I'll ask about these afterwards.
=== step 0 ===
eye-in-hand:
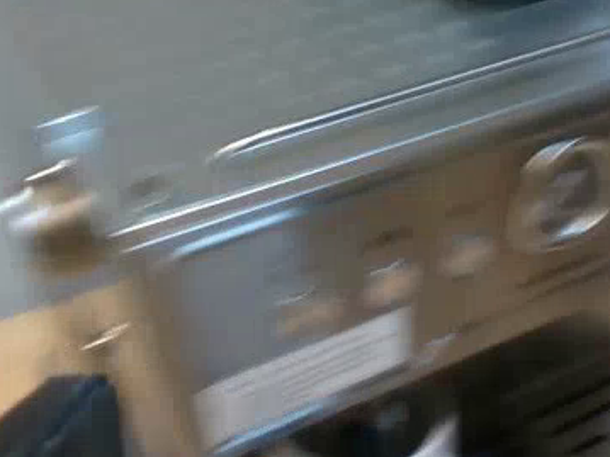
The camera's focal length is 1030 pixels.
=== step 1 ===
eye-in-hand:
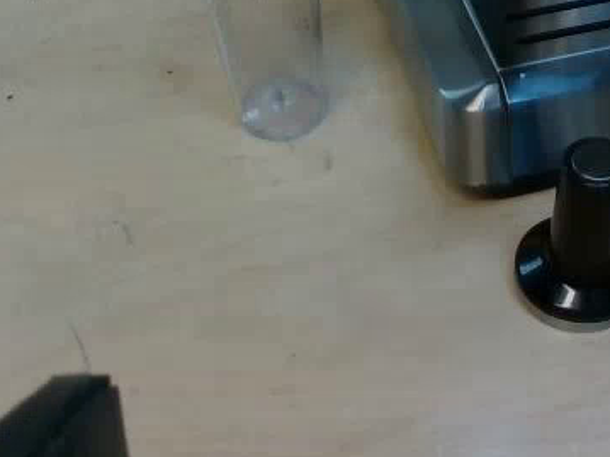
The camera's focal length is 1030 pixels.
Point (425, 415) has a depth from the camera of 14.3 inches.
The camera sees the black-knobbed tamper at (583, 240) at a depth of 14.1 inches.
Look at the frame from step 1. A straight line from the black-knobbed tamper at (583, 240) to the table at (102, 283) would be 7.4 inches long.
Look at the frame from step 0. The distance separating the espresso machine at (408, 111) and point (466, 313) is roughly 3.1 inches.
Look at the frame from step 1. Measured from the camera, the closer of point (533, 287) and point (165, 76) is point (533, 287).
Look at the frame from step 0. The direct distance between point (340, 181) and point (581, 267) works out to 4.7 inches.
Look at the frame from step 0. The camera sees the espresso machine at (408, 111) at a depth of 12.3 inches.
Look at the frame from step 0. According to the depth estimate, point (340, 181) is 11.6 inches from the camera.
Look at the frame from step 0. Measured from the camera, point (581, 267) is 14.4 inches away.
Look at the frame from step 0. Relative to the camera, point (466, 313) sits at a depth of 13.7 inches.
